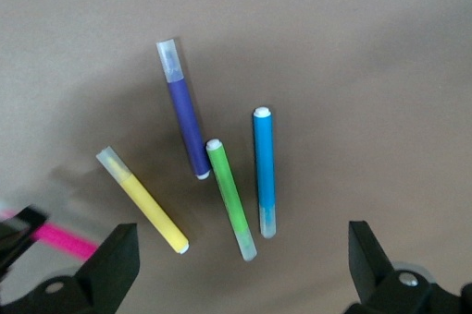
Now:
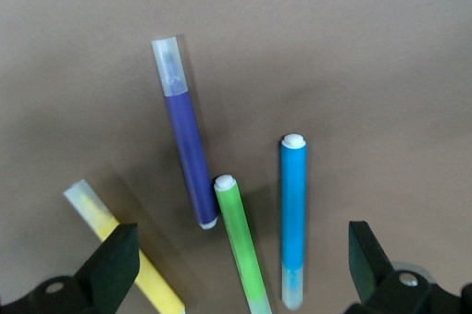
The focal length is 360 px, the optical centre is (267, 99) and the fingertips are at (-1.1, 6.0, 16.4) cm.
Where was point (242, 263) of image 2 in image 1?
[229, 204]
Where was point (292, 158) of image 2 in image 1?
[261, 125]
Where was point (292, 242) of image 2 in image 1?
[265, 187]
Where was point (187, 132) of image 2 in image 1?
[184, 109]
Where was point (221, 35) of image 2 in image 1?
[206, 36]
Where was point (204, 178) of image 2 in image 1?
[198, 142]
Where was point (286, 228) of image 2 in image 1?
[260, 177]
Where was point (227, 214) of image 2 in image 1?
[216, 168]
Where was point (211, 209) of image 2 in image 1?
[204, 164]
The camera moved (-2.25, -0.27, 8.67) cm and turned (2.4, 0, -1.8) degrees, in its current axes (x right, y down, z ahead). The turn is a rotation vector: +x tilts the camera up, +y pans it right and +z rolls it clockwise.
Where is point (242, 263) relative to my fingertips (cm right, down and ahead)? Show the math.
Same point in image 1: (229, 204)
Lens distortion: small
Corrected for the turn = (229, 204) rotated by (-2.4, 0, 1.8) degrees = (225, 219)
Disparity in y = 219 - 263 = -44 px
Pixels from centre = 219 - 99 = 120 px
Depth = (focal length * move down - pixels from centre * move ahead) / disparity = (360 * (-0.27) - 120 * 8.67) / (-44) = (-97.2 - 1040.4) / (-44) = -1137.6 / (-44) = 25.9 cm
Right of the camera ≈ -1.8 cm
Down from the camera ≈ 12.0 cm
Offset = (right, down, depth) - fingertips = (-1.8, 12.0, 25.9) - (-1.1, 6.0, 16.4) = (-0.7, 6.0, 9.5) cm
Between the fingers? no
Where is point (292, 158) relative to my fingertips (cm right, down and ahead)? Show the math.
Same point in image 1: (261, 125)
Lens distortion: small
Corrected for the turn = (261, 125) rotated by (-2.4, 0, 1.8) degrees = (260, 140)
Disparity in x = 260 - 292 = -32 px
Pixels from centre = 260 - 267 = -7 px
Depth = (focal length * move right - pixels from centre * move ahead) / disparity = (360 * (-2.25) - (-7) * 8.67) / (-32) = (-810 - (-60.69)) / (-32) = -749.31 / (-32) = 23.4 cm
Right of the camera = (x - centre x) * depth / focal length = (292 - 267) * 23.4 / 360 = 1.6 cm
Down from the camera = (y - centre y) * depth / focal length = (158 - 99) * 23.4 / 360 = 3.8 cm
Offset = (right, down, depth) - fingertips = (1.6, 3.8, 23.4) - (-1.1, 6.0, 16.4) = (2.7, -2.2, 7.0) cm
Between the fingers? no
